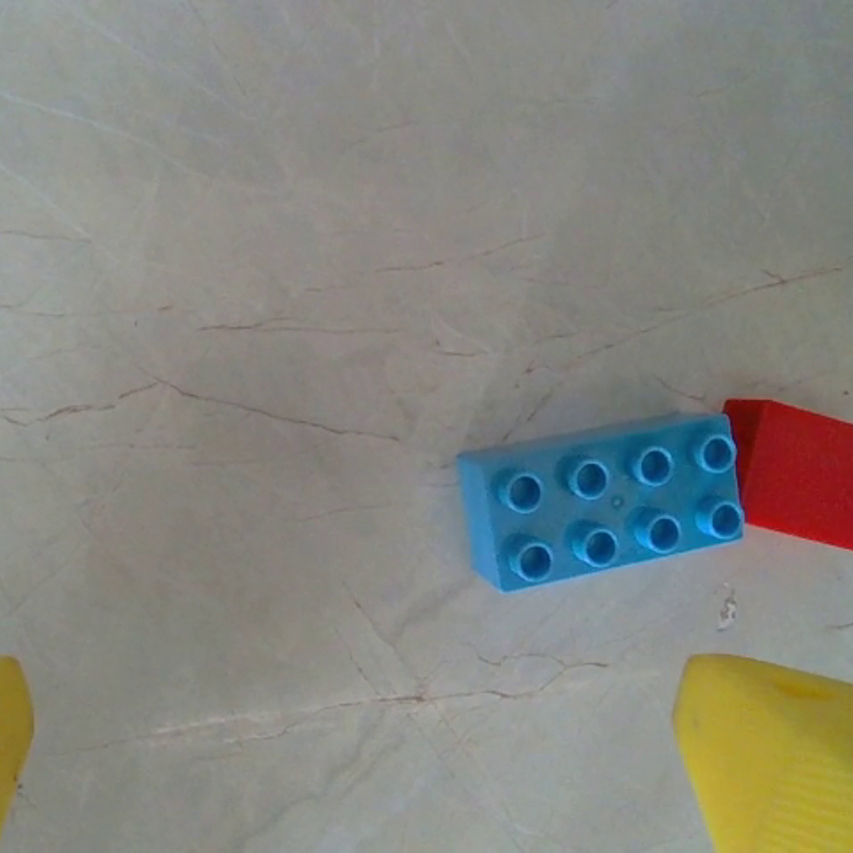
<question>To swap the red brick @ (807,471) and the eight-stud blue brick @ (603,502), which way should someone at the camera slide the red brick @ (807,471), right or left?</question>
<answer>left</answer>
<question>Which side of the eight-stud blue brick @ (603,502) needs a block so the red brick @ (807,471) can't slide sideways into it, left or right, from the camera's view?</question>
<answer>right</answer>
